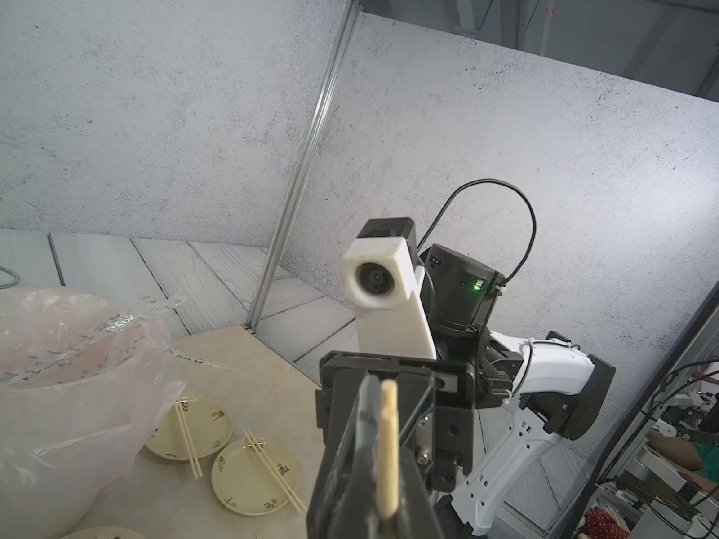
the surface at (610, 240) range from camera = 23.9 in
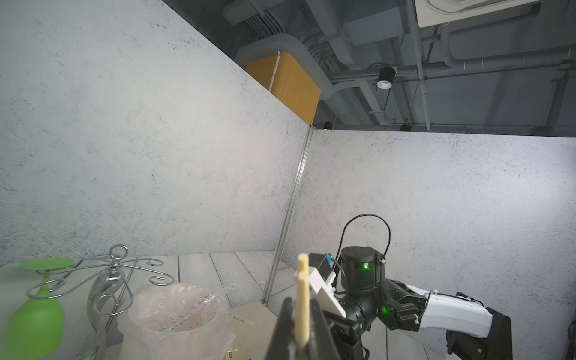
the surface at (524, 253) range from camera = 22.8 in
